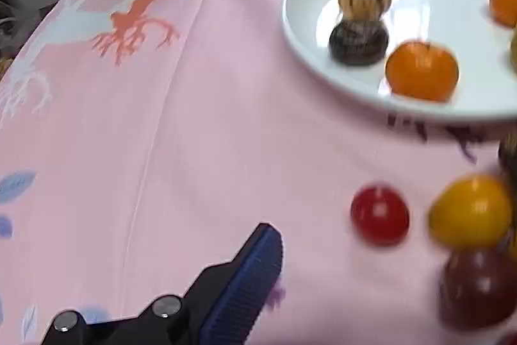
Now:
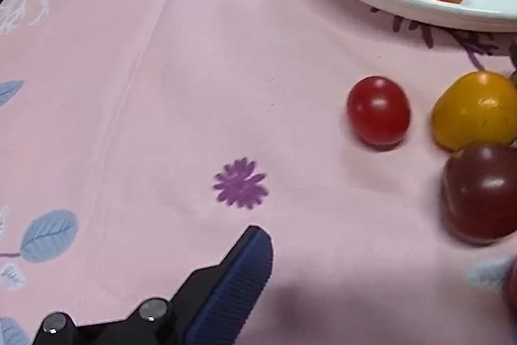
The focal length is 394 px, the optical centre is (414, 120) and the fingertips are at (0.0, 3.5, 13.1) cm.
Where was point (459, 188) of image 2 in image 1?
[456, 286]
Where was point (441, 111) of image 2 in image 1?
[437, 213]
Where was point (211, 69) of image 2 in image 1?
[218, 172]
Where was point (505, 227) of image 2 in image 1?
[497, 316]
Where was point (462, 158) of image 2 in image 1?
[457, 265]
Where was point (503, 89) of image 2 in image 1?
[492, 193]
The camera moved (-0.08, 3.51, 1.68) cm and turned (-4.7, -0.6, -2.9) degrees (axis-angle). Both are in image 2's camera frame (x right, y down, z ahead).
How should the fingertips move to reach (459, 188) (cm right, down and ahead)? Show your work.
Same point in image 1: (456, 286)
Lens distortion: too large to triangulate
Depth ≈ 14.0 cm
Right of the camera = (x − centre x) × depth / focal length = (459 − 414) × 14.0 / 394 = 1.6 cm
Down from the camera = (y − centre y) × depth / focal length = (188 − 120) × 14.0 / 394 = 2.4 cm
From the fingertips = (right, down, depth) − fingertips = (1.6, 2.4, 14.0) − (0.0, 3.5, 13.1) = (1.6, -1.1, 0.9) cm
Is that point where the fingertips would close? maybe
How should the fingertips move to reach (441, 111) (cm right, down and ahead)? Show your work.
Same point in image 1: (437, 213)
Lens distortion: small
Corrected for the turn = (437, 213) rotated by (4.7, 0.6, 2.9) degrees = (437, 181)
Parallax in y = 181 − 111 = 70 px
Pixels from centre = 181 − 120 = 61 px
Depth = (focal length × move down − pixels from centre × move ahead) / parallax = (394 × 3.51 − 61 × 1.68) / 70 = (1382.94 − 102.48) / 70 = 1280.46 / 70 = 18.3 cm
Right of the camera = (x − centre x) × depth / focal length = (441 − 414) × 18.3 / 394 = 1.3 cm
Down from the camera = (y − centre y) × depth / focal length = (111 − 120) × 18.3 / 394 = -0.4 cm
From the fingertips = (right, down, depth) − fingertips = (1.3, -0.4, 18.3) − (0.0, 3.5, 13.1) = (1.3, -3.9, 5.2) cm
Is that point where the fingertips would close? no
